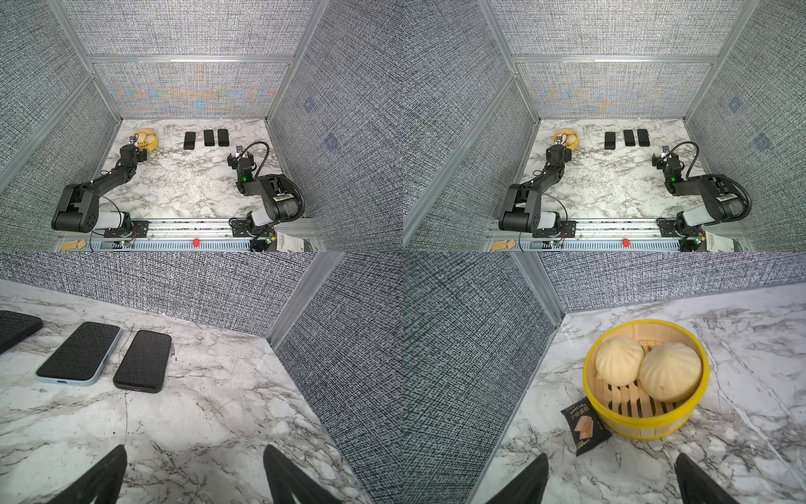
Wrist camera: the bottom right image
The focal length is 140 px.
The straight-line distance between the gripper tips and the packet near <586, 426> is 11.6 cm.
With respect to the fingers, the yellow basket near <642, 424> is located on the right.
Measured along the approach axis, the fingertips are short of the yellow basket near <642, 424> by 5.0 cm.
